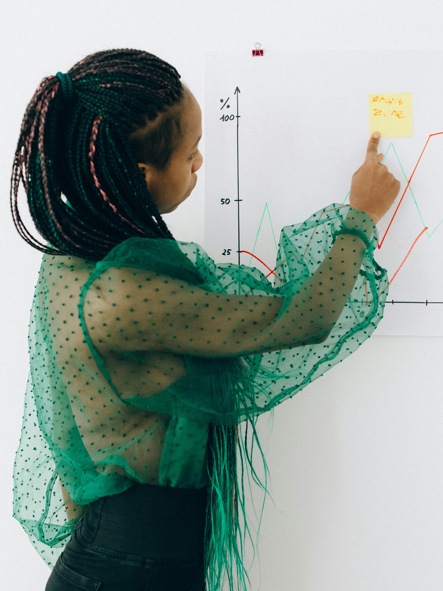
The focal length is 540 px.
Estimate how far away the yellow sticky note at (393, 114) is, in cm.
92.9
